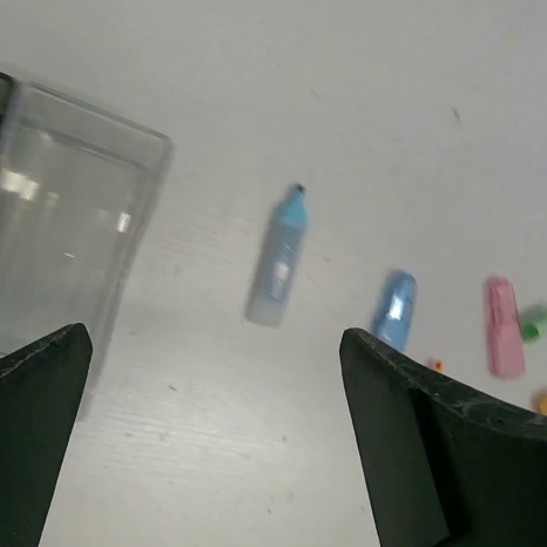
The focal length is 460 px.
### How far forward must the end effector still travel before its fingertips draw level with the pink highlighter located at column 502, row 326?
about 5.2 in

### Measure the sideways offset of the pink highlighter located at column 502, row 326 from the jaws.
right by 9.1 in

